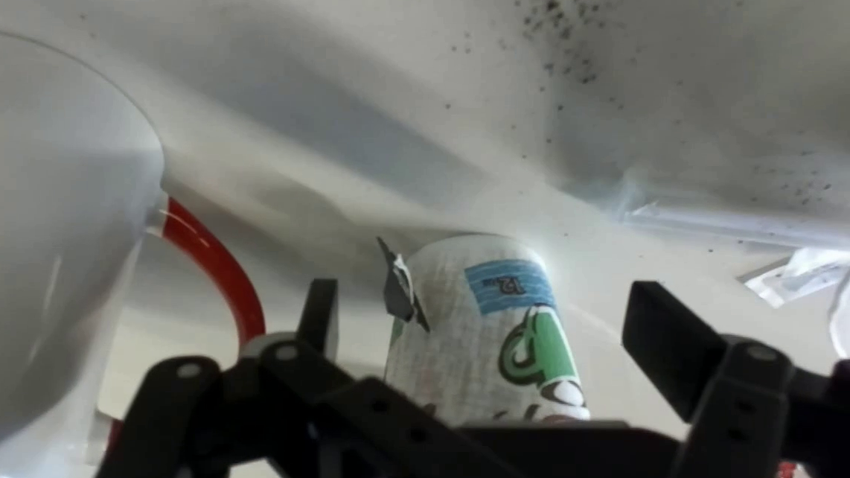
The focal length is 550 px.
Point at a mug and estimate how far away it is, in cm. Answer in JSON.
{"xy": [24, 237], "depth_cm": 12.0}
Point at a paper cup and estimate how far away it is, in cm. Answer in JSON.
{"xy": [470, 341], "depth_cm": 17.5}
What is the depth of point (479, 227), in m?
0.202
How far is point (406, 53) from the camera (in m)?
0.145
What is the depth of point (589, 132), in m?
0.162
